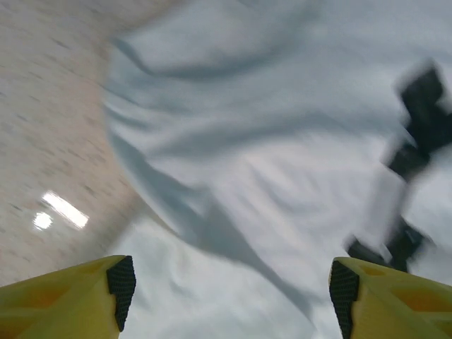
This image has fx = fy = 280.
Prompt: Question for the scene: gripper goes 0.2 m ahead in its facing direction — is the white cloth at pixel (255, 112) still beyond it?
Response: no

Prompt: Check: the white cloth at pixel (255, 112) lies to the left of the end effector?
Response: no

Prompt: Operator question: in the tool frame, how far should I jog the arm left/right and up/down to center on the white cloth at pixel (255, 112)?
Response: right: 0.017 m / up: 0.021 m

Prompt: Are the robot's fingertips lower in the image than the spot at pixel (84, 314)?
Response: no

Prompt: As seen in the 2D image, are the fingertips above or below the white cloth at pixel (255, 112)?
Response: below

